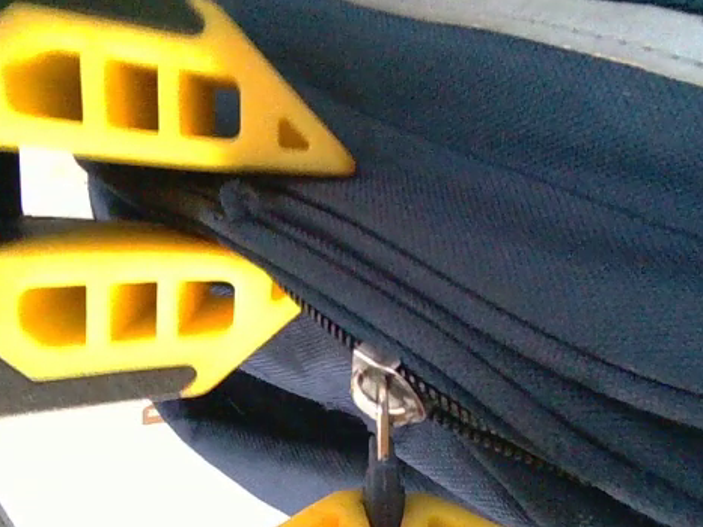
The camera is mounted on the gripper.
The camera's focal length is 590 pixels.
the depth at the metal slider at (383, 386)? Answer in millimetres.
~92 mm.

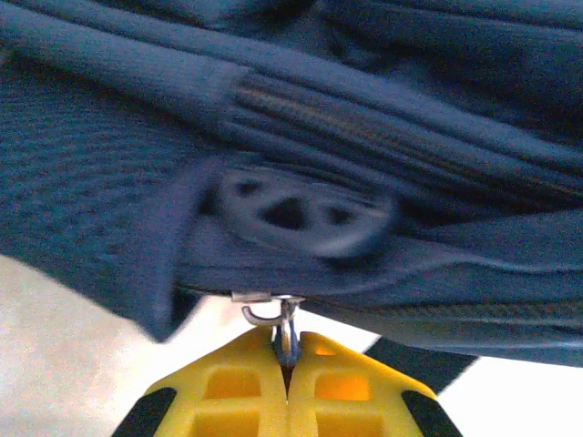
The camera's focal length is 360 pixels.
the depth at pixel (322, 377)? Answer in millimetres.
~71 mm.

